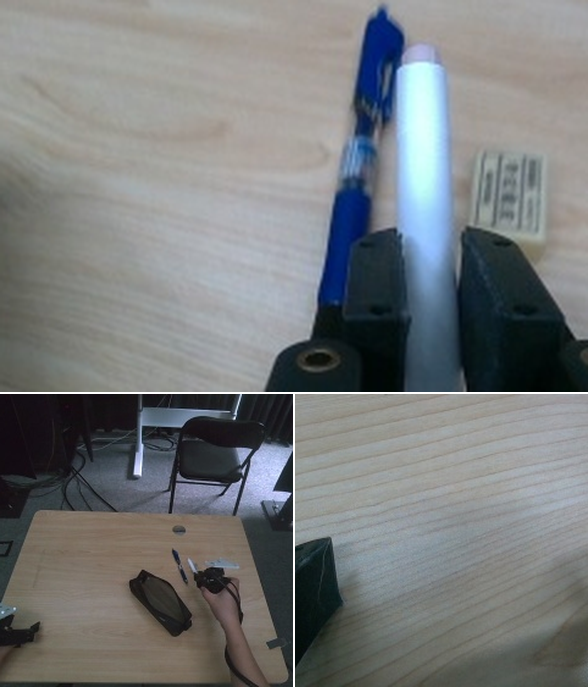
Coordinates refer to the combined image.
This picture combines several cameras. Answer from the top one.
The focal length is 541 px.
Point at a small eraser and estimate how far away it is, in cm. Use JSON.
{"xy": [509, 192], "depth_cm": 15.8}
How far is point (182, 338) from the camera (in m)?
0.155
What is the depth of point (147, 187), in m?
0.186
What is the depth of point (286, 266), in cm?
16.5
